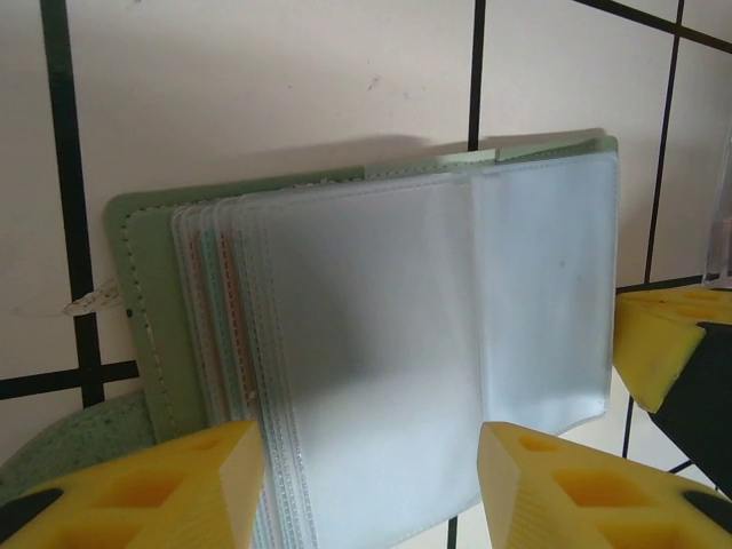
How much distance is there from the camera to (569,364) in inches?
6.05

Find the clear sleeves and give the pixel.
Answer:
(458, 342)

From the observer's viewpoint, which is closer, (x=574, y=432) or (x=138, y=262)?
(x=138, y=262)

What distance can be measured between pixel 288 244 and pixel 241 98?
33 mm

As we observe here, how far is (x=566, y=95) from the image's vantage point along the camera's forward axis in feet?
0.48

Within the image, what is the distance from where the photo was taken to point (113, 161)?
0.287ft

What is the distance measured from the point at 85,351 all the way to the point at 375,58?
93 mm

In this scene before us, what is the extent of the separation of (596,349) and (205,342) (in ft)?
0.43

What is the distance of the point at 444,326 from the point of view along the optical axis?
0.396ft

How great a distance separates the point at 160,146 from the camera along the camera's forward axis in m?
0.09

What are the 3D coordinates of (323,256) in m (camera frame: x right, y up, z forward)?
(-0.009, 0.005, 0.101)

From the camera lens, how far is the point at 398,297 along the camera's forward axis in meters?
0.11

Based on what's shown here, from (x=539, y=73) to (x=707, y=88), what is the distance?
0.333ft

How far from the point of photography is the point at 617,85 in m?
0.16

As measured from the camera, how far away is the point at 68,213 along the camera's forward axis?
0.279ft

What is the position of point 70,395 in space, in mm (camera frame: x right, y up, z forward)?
(-59, -24, 90)

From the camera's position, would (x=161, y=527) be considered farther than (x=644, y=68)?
No

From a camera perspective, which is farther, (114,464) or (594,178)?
(594,178)
